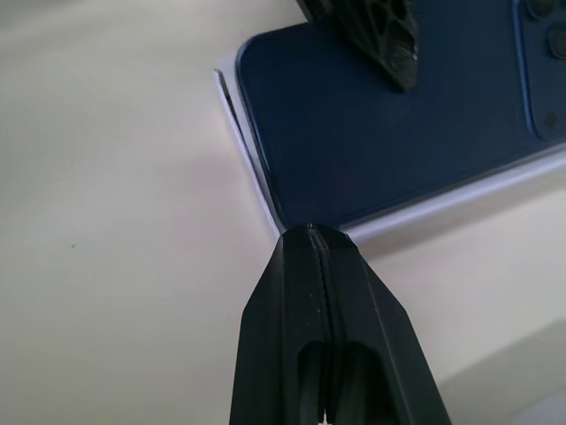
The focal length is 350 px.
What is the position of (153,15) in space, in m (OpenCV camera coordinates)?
(-0.064, -0.101, 0.177)

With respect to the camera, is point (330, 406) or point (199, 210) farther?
point (199, 210)

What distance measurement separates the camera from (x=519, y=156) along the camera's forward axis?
130 mm

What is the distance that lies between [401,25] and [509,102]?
5.2 cm

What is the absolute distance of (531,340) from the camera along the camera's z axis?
13.2 cm

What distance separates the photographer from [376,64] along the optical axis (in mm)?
111

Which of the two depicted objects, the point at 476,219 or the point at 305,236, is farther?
the point at 476,219

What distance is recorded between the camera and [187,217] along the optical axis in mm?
138

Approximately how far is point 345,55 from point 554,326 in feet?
0.425

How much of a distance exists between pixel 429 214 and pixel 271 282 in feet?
0.264

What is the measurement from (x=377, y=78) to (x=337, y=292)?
0.079 meters

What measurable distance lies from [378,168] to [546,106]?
0.071 m

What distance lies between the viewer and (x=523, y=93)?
12.6 centimetres

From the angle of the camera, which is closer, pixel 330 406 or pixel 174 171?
pixel 330 406

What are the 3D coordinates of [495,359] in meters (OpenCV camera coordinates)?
(0.082, 0.056, 0.129)

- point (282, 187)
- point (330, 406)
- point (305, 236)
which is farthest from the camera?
point (282, 187)

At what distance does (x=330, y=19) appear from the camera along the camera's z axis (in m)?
0.109

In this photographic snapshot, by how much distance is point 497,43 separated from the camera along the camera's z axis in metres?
0.120

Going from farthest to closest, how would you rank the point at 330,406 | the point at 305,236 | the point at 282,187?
the point at 282,187 > the point at 305,236 > the point at 330,406

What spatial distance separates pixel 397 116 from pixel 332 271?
70mm

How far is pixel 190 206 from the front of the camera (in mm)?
139

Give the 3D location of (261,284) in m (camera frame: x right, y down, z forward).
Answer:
(-0.004, 0.015, 0.072)

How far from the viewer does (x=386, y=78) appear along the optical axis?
11.4 centimetres
